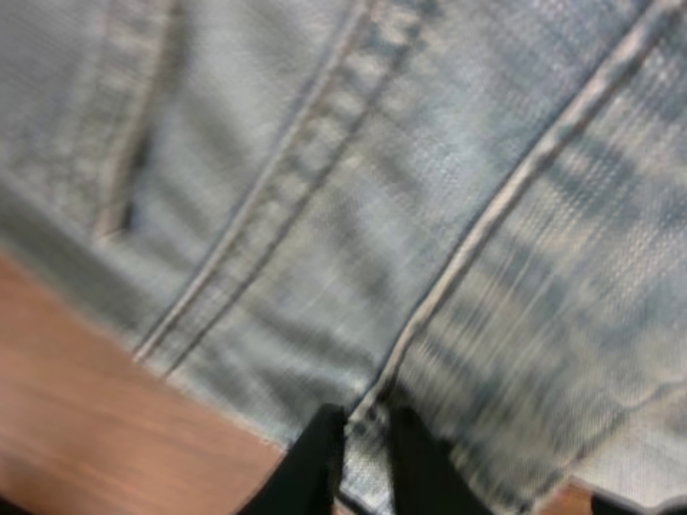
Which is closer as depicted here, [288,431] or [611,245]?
[611,245]

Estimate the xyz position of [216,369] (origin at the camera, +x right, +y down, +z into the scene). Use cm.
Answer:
(-4.6, 4.1, 17.3)

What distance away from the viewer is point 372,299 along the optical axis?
0.124 m

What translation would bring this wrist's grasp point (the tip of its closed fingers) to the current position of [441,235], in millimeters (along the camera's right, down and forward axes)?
(18, -40, 12)

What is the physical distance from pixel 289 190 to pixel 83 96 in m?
0.074

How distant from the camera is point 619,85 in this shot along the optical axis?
0.259ft

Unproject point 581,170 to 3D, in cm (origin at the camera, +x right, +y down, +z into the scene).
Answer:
(4.7, -1.7, 8.8)

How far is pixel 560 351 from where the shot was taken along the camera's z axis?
10.6cm

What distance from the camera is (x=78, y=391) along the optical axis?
244 millimetres

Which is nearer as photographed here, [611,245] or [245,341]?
[611,245]

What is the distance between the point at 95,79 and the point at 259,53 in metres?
0.059

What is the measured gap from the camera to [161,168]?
0.463 feet

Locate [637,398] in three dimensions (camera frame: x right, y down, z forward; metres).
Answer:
(0.068, 0.032, 0.103)

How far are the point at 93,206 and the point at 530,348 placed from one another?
0.479 feet

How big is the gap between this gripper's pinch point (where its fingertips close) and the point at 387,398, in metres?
0.044

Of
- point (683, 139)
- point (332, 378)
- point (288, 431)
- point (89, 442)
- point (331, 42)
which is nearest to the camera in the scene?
point (683, 139)

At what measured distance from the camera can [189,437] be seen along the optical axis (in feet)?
0.698

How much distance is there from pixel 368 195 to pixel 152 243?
0.274ft

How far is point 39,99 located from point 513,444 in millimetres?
176

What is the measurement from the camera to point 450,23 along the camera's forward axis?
0.288 feet

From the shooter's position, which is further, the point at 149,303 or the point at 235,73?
the point at 149,303

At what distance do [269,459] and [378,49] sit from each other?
0.163m

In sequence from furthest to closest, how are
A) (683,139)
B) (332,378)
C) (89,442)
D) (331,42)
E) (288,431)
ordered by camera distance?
1. (89,442)
2. (288,431)
3. (332,378)
4. (331,42)
5. (683,139)

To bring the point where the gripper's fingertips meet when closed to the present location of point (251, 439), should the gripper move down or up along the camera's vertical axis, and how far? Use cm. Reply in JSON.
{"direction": "down", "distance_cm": 4.0}

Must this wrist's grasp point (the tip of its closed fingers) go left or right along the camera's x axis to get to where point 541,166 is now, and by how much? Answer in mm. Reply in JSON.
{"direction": "right", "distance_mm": 35}

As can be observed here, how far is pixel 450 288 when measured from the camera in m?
0.112

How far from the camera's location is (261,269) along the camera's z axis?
13.9cm
